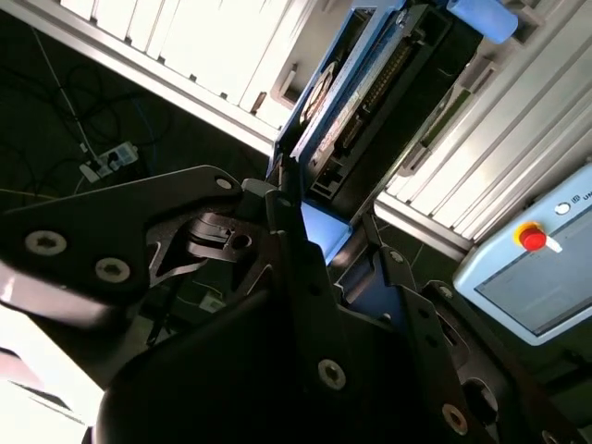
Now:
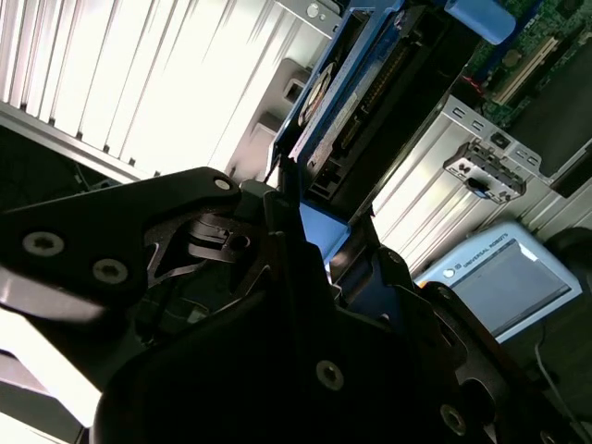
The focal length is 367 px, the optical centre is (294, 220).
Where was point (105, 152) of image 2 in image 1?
[128, 43]
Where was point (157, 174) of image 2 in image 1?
[194, 76]
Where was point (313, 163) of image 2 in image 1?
moved
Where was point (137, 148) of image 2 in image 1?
[169, 37]
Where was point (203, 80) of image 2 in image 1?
out of view
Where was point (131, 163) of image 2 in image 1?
[161, 60]
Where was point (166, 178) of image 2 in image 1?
on the gripper
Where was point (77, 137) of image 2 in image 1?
[90, 21]
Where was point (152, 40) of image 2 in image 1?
out of view
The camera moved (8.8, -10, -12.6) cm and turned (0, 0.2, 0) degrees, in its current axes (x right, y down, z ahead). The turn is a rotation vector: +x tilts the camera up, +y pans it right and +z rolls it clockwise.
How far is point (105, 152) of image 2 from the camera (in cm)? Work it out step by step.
In image 1: (128, 43)
Lens distortion: small
Without the rotation = (128, 43) rotated by (0, -0.2, 0) degrees = (126, 43)
Shift in y = 43 - 152 = -109 px
Pixels from centre = 43 - 220 = -177 px
Depth = (focal length * move down - pixels from centre * move ahead) / shift = (367 * (-10) - (-177) * (-12.6)) / (-109) = (-3670 - 2230.2) / (-109) = -5900.2 / (-109) = 54.1 cm
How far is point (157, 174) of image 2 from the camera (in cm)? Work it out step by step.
In image 1: (194, 76)
Lens distortion: small
Without the rotation = (194, 76) rotated by (0, -0.2, 0) degrees = (193, 76)
Shift in y = 76 - 174 = -98 px
Pixels from centre = 76 - 220 = -144 px
Depth = (focal length * move down - pixels from centre * move ahead) / shift = (367 * (-10) - (-144) * (-12.6)) / (-98) = (-3670 - 1814.4) / (-98) = -5484.4 / (-98) = 56.0 cm
